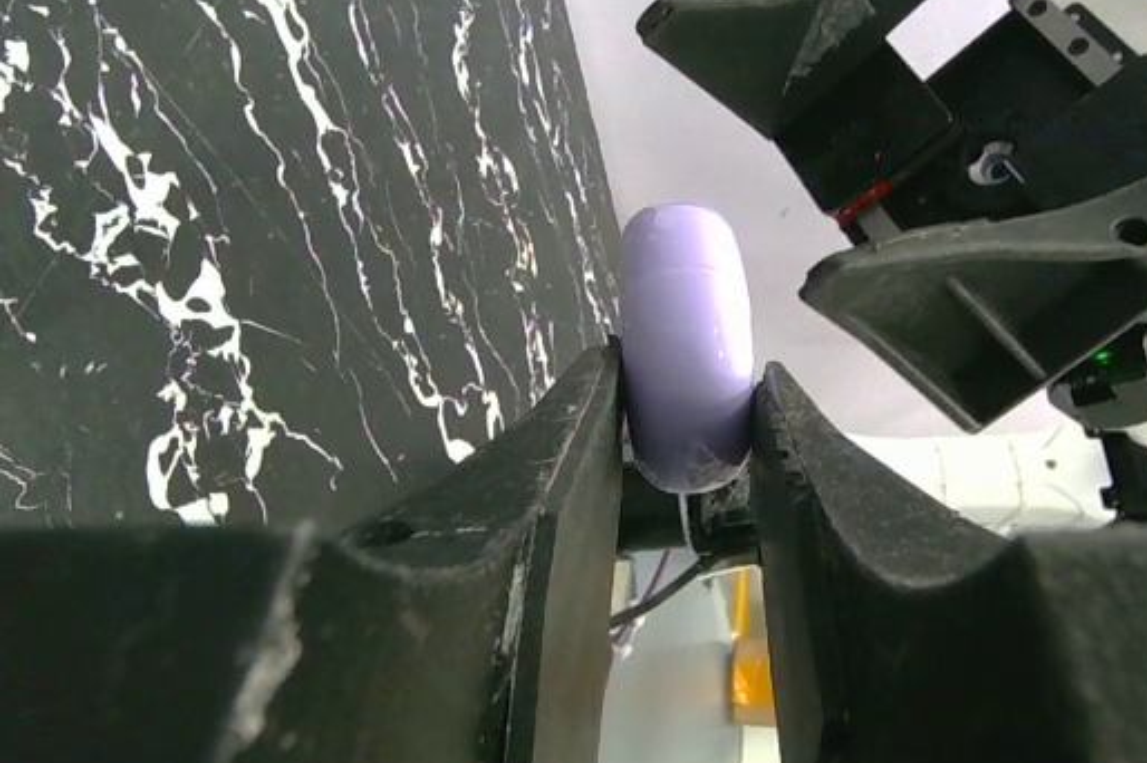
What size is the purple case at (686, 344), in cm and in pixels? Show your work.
Actual span ≈ 4.5 cm
Opposite edges: (678, 206), (696, 491)
Span in pixels = √((696 − 678)² + (491 − 206)²) = 286 px
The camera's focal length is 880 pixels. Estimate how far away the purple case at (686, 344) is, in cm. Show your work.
Depth = focal length × actual span / span in pixels = 880 × 4.5 / 286 = 13.8 cm
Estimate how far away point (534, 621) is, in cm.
7.0
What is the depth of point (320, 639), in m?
0.035
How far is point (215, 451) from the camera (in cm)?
26.0
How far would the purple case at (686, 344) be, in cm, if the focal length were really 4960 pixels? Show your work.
Depth = focal length × actual span / span in pixels = 4960 × 4.5 / 286 = 78.0 cm
